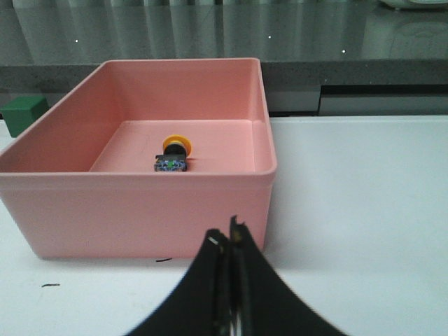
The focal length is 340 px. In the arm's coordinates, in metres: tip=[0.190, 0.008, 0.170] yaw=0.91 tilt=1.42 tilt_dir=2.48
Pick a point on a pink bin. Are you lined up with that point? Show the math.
Pink bin: at (82, 192)
Where the gripper would land if lowered straight down: below the image
Gap right in the image ≈ -0.119 m
Gap up in the image ≈ 0.145 m
Image right, in the arm's axes = (cos(yaw), sin(yaw)) = (cos(0.91), sin(0.91)) = (0.614, 0.790)
Image up, in the arm's axes = (-sin(yaw), cos(yaw)) = (-0.790, 0.614)
Move = gap right · image right + gap up · image up = -0.119 · (0.614, 0.790) + 0.145 · (-0.790, 0.614) = (-0.188, -0.005) m
Goal = tip + move = (0.190, 0.008) + (-0.188, -0.005) = (0.002, 0.003) m
Distance to move = √((-0.188)² + (-0.005)²) = 0.188 m
Lined up (within 0.02 m)? 0.188 ≥ 0.02, so no
